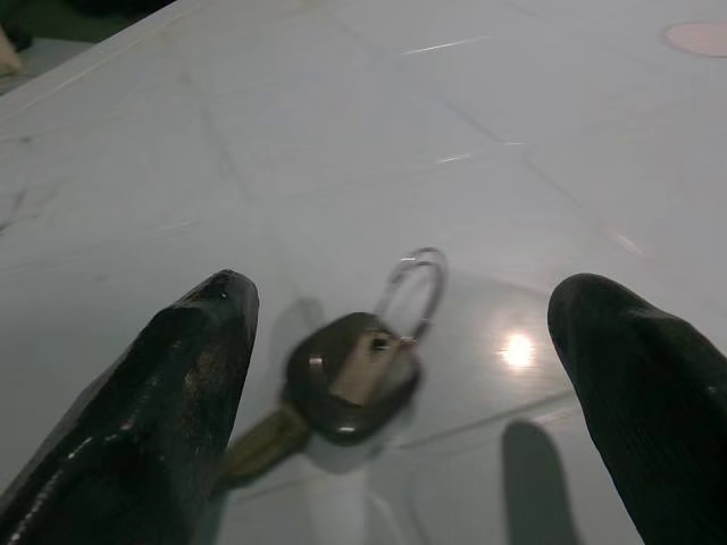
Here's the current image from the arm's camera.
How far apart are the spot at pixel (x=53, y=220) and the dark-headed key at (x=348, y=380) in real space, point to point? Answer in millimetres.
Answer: The distance is about 147 millimetres.
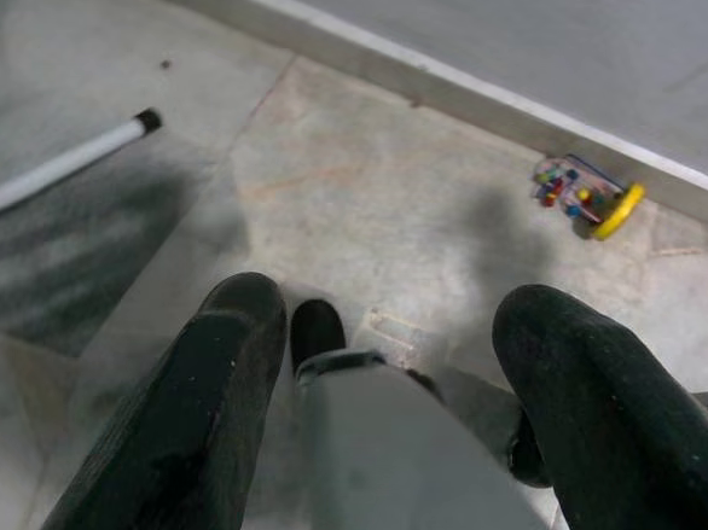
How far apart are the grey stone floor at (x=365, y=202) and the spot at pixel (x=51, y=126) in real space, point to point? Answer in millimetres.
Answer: The distance is about 431 millimetres.
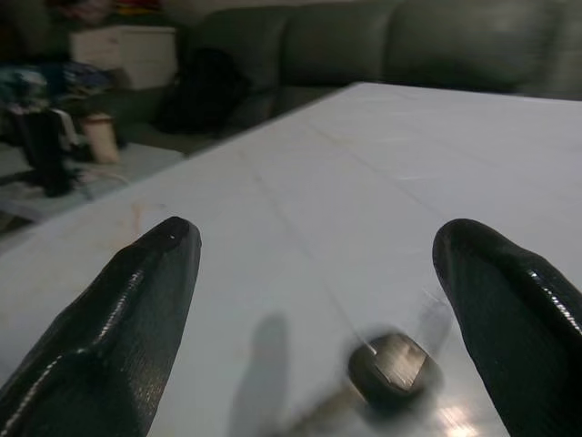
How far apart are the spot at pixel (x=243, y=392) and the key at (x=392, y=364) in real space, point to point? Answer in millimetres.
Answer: The distance is about 67 millimetres.
